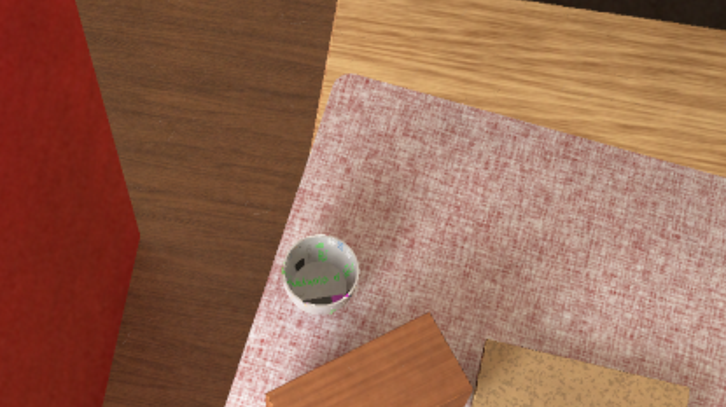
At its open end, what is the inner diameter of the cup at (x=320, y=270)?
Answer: 57 millimeters
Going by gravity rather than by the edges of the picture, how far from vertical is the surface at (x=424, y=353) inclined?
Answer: 90 degrees
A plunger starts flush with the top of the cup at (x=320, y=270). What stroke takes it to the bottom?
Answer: 42 millimeters
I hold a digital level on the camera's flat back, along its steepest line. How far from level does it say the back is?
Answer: 22 degrees
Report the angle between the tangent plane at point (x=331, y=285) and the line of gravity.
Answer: 90 degrees
